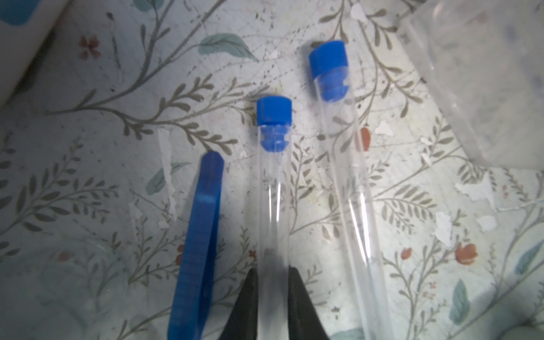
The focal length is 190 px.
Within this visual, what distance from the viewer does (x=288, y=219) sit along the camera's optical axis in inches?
3.70

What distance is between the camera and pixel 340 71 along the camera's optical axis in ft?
0.271

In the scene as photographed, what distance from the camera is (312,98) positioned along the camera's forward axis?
0.093 metres

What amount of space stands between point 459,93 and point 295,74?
8.2cm

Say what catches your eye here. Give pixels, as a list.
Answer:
- test tube (273, 176)

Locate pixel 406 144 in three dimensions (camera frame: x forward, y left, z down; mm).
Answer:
(96, -67, -12)

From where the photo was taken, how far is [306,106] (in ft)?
0.305

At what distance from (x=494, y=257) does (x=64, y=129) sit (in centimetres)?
22.5

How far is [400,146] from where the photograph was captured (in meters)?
0.096

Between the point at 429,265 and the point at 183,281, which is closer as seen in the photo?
the point at 183,281

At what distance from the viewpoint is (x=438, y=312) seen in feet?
0.338

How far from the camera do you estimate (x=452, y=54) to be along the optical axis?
9.2 centimetres

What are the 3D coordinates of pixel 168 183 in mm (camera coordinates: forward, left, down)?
(93, 51, 6)

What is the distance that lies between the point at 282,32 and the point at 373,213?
0.094 meters

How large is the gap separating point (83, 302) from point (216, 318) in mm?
67

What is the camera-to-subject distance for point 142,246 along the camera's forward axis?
0.310 feet
